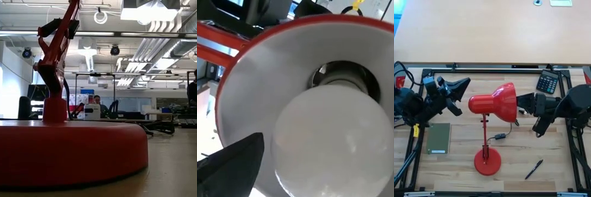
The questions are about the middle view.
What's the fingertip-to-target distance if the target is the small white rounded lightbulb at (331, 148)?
1.0 in
